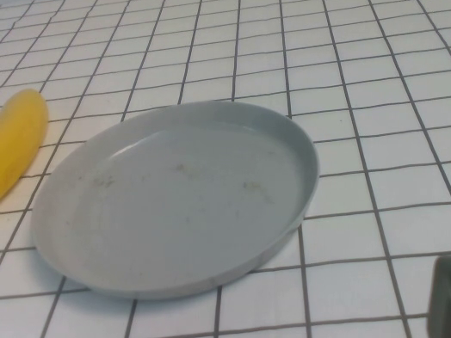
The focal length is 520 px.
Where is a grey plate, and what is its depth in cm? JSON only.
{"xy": [172, 197], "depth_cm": 36.3}
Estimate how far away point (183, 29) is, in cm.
57.3
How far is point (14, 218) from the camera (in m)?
0.374
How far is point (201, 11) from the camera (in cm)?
60.5
